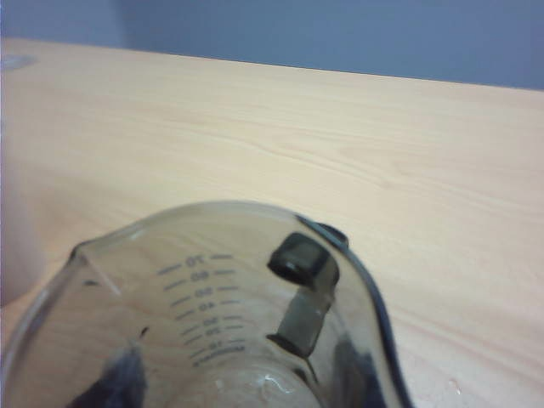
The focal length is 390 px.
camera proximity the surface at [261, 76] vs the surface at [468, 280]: surface at [468, 280]
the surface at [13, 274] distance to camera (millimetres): 220
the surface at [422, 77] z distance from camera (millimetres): 471
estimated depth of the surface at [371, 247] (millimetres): 242
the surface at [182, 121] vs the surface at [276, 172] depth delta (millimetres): 94
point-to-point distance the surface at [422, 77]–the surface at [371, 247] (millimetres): 313
